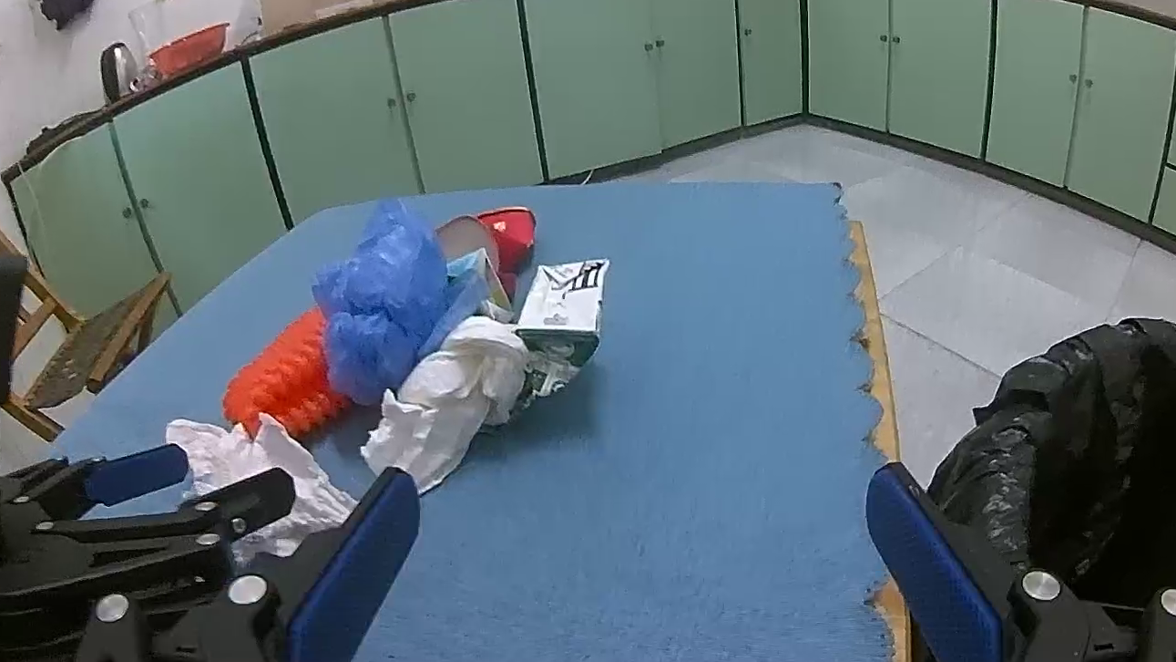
Which 3D move takes the white plastic bag at [457, 389] to the blue plastic bag at [381, 299], stated as camera left/right, up/down and forward/back distances?
A. 38 mm left, 38 mm up, 4 mm forward
B. 38 mm left, 38 mm down, 4 mm forward
C. 38 mm right, 38 mm up, 4 mm forward
D. 38 mm right, 38 mm down, 4 mm forward
A
Is the white plastic bag at [457, 389] too wide for a parallel gripper with a 79 mm stroke?
A. No
B. Yes
A
Which direction, right or left, would a robot push the black bag at [1069, 468] to get it to the blue plastic bag at [381, 299]?
A. left
B. right
A
Vertically in the image, from the blue plastic bag at [381, 299] to the black bag at [1069, 468]: up or down?
A. down
B. up
A
